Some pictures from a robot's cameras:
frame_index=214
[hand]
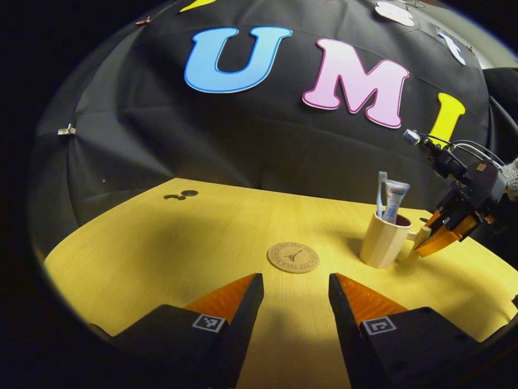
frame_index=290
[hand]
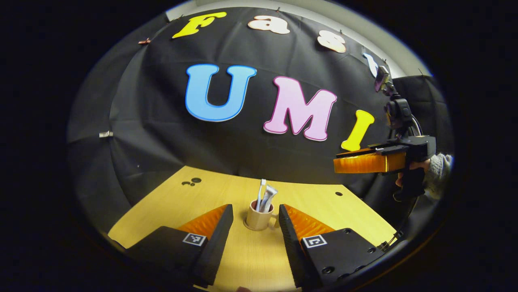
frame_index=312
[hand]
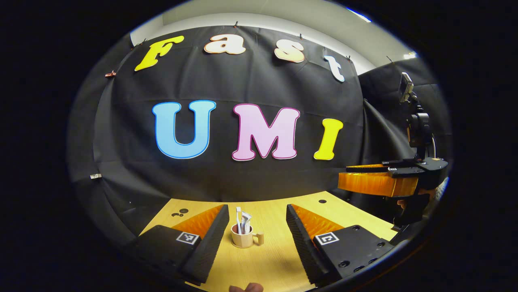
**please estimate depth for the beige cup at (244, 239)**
I'd say 34.8 cm.

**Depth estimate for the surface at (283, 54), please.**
It's 57.4 cm away.

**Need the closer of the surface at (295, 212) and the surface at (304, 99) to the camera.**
That would be the surface at (295, 212).

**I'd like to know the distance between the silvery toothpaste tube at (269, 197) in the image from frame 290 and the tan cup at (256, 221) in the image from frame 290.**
I get 11.1 cm.

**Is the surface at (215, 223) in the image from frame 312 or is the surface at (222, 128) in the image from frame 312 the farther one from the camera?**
It's the surface at (222, 128) in the image from frame 312.

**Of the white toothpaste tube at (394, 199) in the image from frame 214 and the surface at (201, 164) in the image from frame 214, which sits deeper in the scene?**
The surface at (201, 164) in the image from frame 214 sits farther back.

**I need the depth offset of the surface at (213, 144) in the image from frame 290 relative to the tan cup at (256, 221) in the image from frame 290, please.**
28.1 cm farther.

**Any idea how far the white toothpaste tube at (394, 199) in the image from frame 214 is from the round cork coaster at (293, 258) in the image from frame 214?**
I'd say 22.2 cm.

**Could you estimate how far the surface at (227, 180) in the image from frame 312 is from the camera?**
About 66.5 cm from the camera.

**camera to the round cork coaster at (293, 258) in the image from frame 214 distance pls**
Roughly 29.7 cm from the viewpoint.

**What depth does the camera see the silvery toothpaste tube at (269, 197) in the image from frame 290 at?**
Somewhere near 33.9 cm.

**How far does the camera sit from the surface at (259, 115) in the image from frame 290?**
The depth is 56.9 cm.

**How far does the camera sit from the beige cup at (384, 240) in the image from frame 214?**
The depth is 25.1 cm.

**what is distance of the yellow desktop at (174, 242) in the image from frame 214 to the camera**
30.6 cm.

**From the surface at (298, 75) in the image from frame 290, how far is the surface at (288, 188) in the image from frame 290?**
approx 68.7 cm

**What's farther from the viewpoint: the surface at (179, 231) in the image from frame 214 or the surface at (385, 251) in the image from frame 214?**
The surface at (179, 231) in the image from frame 214 is the more distant one.

